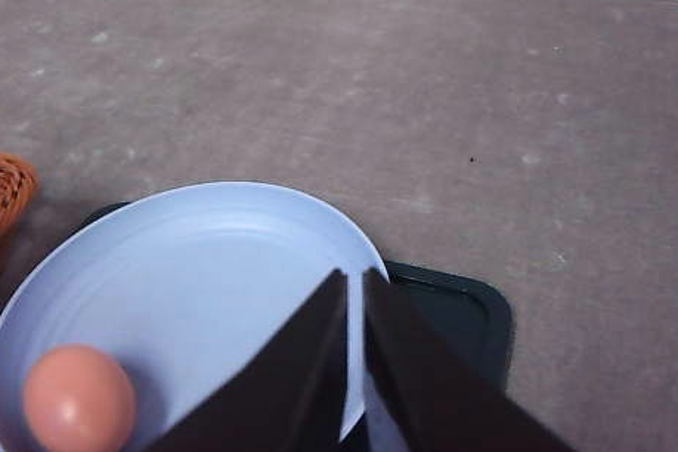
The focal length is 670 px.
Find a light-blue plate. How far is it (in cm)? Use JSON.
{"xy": [177, 284], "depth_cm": 38.4}
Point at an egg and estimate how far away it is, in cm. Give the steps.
Location: (79, 399)
Endpoints: (37, 361), (121, 446)
Span in the image = sqrt((121 - 37)**2 + (446 - 361)**2) = 120 px
Physical span ~ 5.3 cm
Distance from the camera = focal length * physical span / span in the image = 670 * 5.3 / 120 = 29.6 cm
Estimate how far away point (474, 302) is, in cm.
37.1
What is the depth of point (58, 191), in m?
0.47
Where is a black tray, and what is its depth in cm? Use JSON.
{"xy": [466, 310], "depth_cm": 36.8}
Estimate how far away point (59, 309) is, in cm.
36.6
